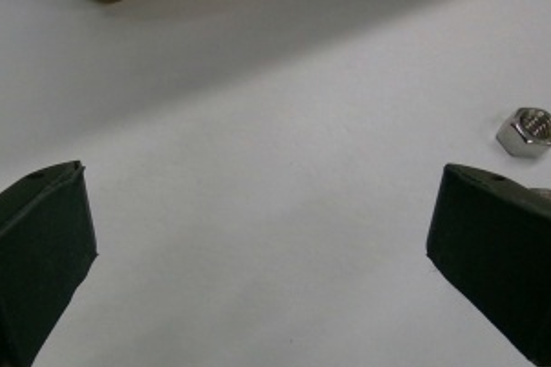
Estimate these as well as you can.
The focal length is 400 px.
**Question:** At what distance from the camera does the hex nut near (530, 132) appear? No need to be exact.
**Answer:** 18 centimeters

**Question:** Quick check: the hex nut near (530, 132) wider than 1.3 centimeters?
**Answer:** yep

